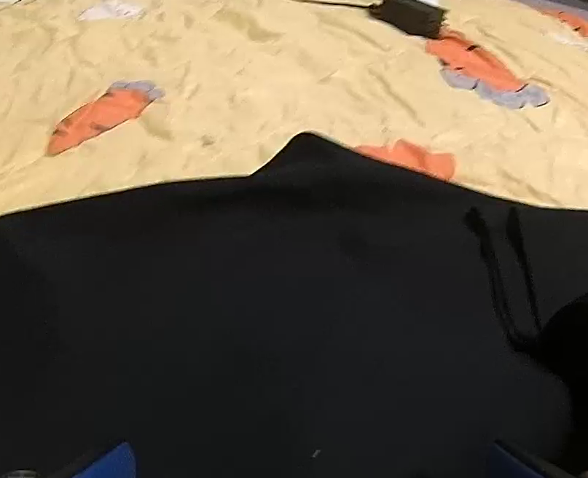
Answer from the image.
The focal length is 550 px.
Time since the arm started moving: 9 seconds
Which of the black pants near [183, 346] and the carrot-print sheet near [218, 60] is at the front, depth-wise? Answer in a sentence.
Of the black pants near [183, 346] and the carrot-print sheet near [218, 60], the lower depth value goes to the black pants.
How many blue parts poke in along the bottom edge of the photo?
Two
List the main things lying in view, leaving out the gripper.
Black cloth with cords, carrot-print sheet, small black box
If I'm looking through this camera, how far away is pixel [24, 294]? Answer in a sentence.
Looking through the camera, pixel [24, 294] is about 189 millimetres away.
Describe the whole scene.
A large piece of black fabric fills the lower part of the view, with dark cords on its right side. Behind it is a wrinkled yellow sheet printed with orange carrot shapes, and a small black boxy object sits near the top.
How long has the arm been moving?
The arm has been moving for 9 seconds.
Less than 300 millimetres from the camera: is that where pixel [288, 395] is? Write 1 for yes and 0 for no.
1
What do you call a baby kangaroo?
A joey
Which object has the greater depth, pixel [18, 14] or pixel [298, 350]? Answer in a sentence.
Of pixel [18, 14] and pixel [298, 350], the one farther from the camera is pixel [18, 14].
